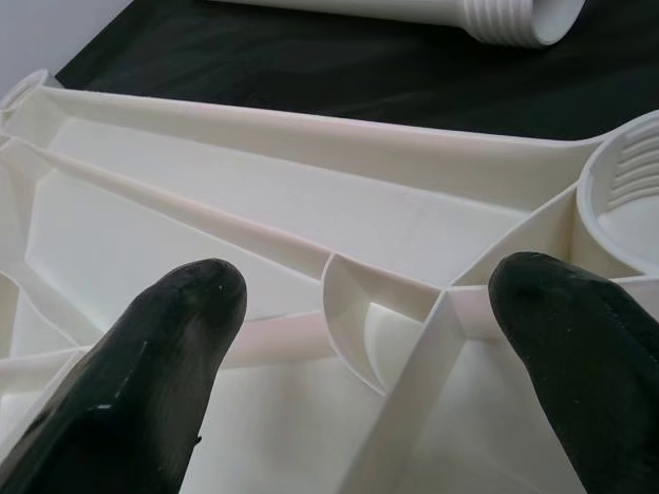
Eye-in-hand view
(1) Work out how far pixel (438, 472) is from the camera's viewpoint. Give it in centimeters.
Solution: Maybe 11.4 cm.
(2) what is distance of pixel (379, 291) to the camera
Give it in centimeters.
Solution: Close to 14.2 cm.
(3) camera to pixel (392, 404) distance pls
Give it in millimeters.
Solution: I'd say 110 mm.
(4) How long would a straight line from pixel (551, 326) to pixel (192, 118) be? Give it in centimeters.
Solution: Best guess: 20.7 cm.
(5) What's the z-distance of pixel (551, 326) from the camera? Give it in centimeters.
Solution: It's roughly 7.8 cm from the lens.
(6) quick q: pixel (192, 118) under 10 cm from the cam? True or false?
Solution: False
